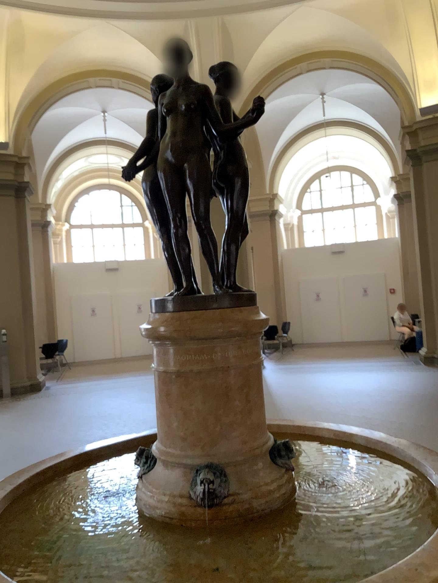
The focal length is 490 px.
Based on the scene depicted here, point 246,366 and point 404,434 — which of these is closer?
point 246,366

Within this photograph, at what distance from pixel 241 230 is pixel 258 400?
71cm

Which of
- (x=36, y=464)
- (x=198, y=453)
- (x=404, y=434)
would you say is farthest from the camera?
(x=404, y=434)

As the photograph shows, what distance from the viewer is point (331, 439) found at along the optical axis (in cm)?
256

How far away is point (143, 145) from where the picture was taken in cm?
199

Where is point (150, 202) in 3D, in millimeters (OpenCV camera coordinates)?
(-302, -380, 2127)

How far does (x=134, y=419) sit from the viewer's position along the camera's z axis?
15.8ft

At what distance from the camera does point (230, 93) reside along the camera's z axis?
209 cm

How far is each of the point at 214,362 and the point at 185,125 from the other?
90 cm

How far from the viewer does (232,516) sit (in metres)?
1.72

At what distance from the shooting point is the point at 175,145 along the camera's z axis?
184 centimetres

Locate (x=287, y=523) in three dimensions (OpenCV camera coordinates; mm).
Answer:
(253, 879, 1832)

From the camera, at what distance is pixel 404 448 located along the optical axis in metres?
2.21

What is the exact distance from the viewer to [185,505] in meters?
1.73

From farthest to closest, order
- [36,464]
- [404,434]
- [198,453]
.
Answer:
[404,434] > [36,464] > [198,453]

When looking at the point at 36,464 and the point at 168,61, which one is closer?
the point at 168,61

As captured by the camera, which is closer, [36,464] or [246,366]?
[246,366]

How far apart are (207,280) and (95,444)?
1298 millimetres

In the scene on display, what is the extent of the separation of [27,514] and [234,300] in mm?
1298

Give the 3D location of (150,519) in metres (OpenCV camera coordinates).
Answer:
(-0.25, 0.84, 1.80)

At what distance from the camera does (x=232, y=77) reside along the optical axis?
6.84 ft

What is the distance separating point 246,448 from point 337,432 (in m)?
0.91

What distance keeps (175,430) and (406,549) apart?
0.85 meters
